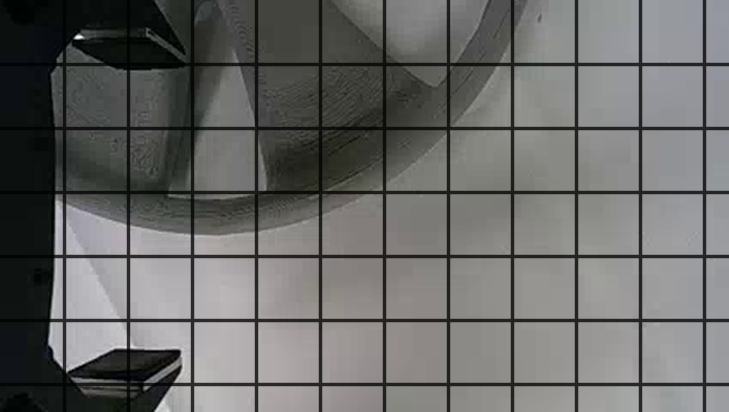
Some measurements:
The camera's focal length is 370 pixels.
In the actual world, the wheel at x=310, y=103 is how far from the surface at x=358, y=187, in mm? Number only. 50
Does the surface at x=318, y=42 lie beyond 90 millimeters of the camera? Yes.
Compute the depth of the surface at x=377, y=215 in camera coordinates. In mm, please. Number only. 195
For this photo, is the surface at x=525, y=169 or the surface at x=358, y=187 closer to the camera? surface at x=358, y=187
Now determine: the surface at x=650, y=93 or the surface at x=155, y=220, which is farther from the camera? surface at x=650, y=93
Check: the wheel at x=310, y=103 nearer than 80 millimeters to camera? No.
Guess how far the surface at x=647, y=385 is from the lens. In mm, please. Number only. 194
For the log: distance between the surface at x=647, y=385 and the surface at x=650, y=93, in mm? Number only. 153
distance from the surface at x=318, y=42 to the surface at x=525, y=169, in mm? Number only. 121
